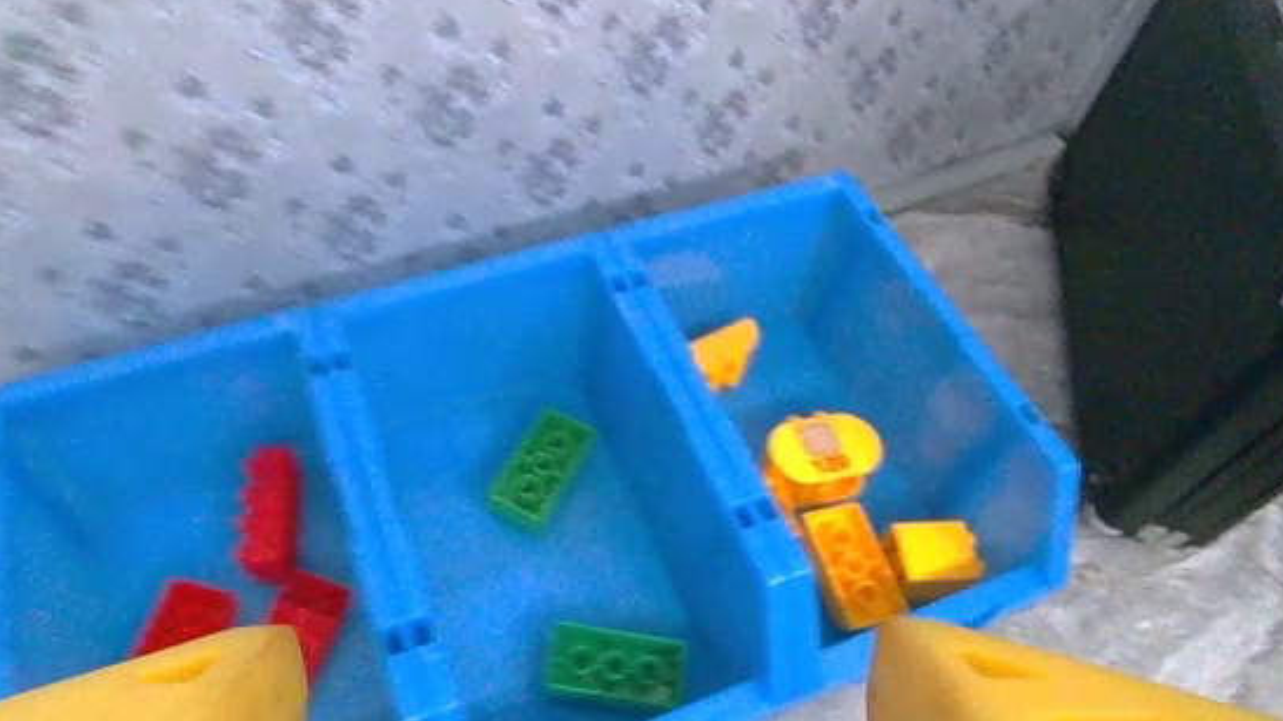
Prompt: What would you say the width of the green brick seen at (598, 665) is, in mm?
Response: 34 millimetres

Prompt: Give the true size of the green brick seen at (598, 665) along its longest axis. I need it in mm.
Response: 65 millimetres

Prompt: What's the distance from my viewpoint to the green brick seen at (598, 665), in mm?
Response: 442 millimetres

